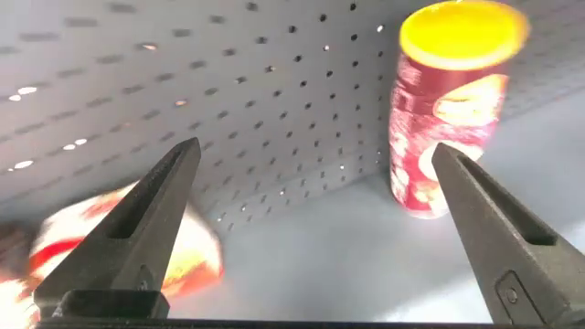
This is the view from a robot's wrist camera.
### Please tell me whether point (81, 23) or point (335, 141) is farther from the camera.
point (335, 141)

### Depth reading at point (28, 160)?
around 8.8 in

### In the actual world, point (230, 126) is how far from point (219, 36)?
around 3.2 in

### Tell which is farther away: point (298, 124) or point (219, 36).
point (298, 124)

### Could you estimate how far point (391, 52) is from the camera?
around 10.8 in

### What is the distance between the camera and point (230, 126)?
around 10.6 in

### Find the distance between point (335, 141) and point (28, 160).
around 10.6 in

